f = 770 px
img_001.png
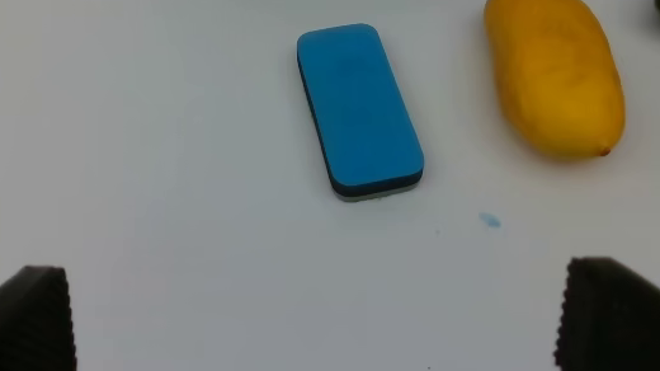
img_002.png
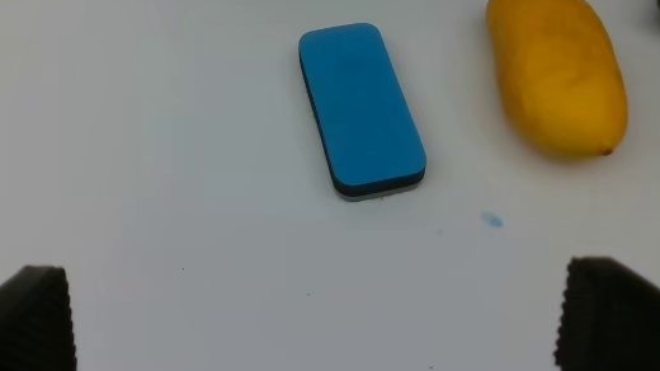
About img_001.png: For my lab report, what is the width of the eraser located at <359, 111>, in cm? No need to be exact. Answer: roughly 5 cm
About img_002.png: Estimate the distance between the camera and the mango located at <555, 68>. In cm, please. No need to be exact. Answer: roughly 39 cm
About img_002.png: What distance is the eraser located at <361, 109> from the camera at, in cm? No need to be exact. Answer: roughly 42 cm
